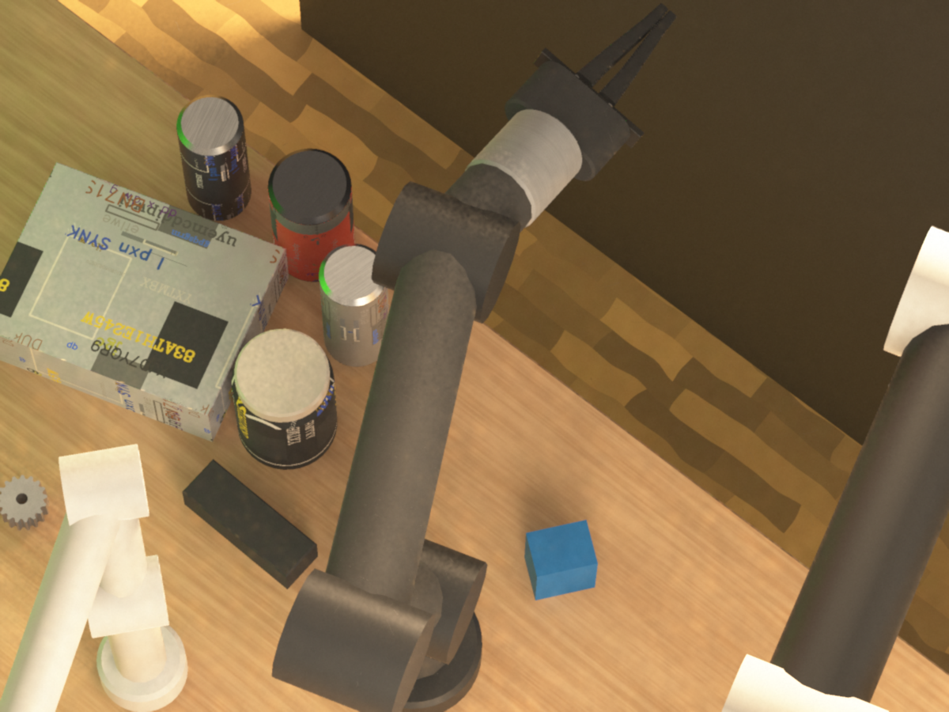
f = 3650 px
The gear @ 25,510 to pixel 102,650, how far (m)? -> 0.14 m
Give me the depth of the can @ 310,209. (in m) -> 2.86 m
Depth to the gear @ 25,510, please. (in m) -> 2.87 m
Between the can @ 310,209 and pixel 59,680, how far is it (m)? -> 0.46 m
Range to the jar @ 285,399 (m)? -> 2.80 m
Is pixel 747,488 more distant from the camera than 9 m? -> no
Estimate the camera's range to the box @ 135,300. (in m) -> 2.90 m
